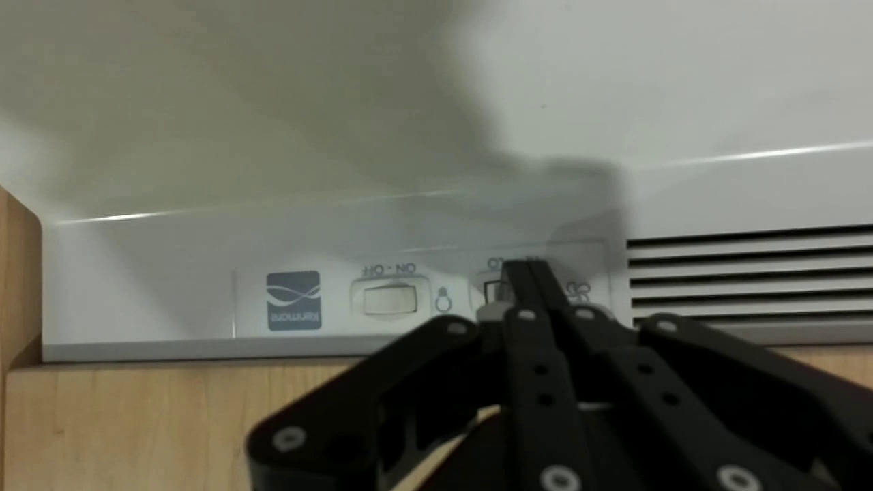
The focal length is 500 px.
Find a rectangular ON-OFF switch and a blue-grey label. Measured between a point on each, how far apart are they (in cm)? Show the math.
Rectangular ON-OFF switch: pixel (392, 299), depth ≈ 18.7 cm
Blue-grey label: pixel (292, 287), depth ≈ 19.7 cm
Difference across the image ≈ 4.0 cm
Depth difference = 19.7 − 18.7 = 1.0 cm
Straight-line distance = √(difference across the image² + depth difference²) = √(4.0² + 1.0²) = 4.1 cm
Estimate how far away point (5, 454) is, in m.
0.208
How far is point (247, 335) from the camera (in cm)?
20.0
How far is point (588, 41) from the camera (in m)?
0.126
